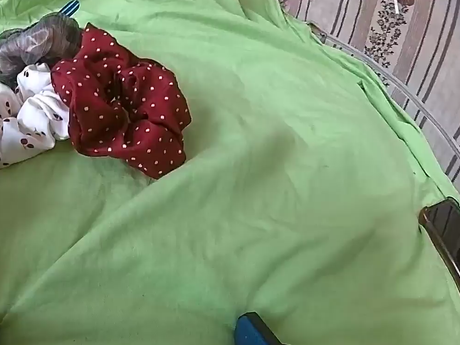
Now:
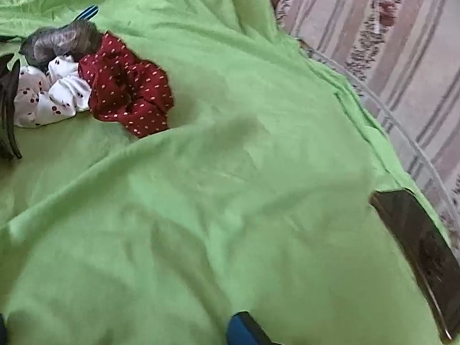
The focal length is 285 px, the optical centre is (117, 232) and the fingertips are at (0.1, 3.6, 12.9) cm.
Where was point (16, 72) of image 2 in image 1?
out of view
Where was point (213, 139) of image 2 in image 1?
[248, 167]
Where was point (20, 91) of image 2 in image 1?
out of view
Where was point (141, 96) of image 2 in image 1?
[145, 115]
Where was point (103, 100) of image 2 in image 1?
[89, 128]
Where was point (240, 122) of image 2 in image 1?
[278, 136]
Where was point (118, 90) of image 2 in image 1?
[110, 111]
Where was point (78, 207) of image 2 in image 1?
[73, 299]
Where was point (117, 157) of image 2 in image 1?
[118, 221]
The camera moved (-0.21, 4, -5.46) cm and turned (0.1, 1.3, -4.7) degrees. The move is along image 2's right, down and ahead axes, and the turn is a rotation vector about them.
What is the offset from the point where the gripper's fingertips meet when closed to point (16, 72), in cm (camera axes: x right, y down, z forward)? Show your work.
In image 1: out of view, so can't triangulate
Depth by eye ≈ 20.4 cm
Right of the camera ≈ -8.6 cm
Down from the camera ≈ -13.6 cm
Offset = (right, down, depth) - fingertips = (-8.6, -13.6, 20.4) - (0.1, 3.6, 12.9) = (-8.7, -17.2, 7.5) cm
If I closed now, would that point be between the fingertips? no
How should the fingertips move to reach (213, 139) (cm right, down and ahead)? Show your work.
In image 1: (248, 167)
Lens distortion: too large to triangulate
Depth by eye ≈ 18.9 cm
Right of the camera ≈ 6.9 cm
Down from the camera ≈ -6.6 cm
Offset = (right, down, depth) - fingertips = (6.9, -6.6, 18.9) - (0.1, 3.6, 12.9) = (6.8, -10.2, 6.0) cm
If I closed now, would that point be between the fingertips? no
